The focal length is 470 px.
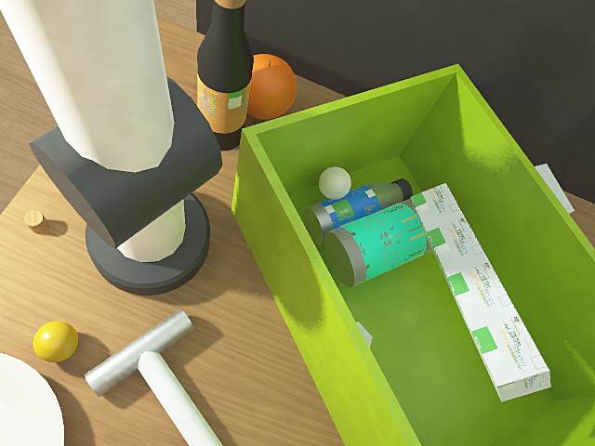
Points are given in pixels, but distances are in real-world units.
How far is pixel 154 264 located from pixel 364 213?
0.247m

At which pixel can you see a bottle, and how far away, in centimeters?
(376, 243), 50.7 centimeters

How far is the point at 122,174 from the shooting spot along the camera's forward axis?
13.26 inches

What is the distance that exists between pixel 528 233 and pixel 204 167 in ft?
1.139

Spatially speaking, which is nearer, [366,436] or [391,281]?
[366,436]

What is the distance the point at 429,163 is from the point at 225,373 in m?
0.359

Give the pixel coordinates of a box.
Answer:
[481,297]

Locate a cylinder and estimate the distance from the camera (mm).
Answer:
(36,222), 509 mm

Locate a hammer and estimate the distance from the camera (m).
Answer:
(157, 376), 0.465 m

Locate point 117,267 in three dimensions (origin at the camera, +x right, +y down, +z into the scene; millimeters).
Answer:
(-188, 46, 493)

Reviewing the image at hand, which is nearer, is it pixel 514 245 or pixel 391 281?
pixel 514 245

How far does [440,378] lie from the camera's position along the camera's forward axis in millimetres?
539

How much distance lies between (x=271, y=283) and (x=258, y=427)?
0.151m

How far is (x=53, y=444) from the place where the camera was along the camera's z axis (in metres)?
0.430

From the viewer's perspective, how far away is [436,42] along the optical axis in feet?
2.402

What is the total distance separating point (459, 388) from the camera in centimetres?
53.8

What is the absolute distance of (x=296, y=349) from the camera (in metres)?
0.526

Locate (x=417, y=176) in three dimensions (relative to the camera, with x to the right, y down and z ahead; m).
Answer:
(0.163, -0.064, 0.639)

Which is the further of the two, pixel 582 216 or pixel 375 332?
pixel 582 216

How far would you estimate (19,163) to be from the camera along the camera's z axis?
1.393 meters

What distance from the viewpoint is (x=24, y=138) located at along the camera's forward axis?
4.685ft
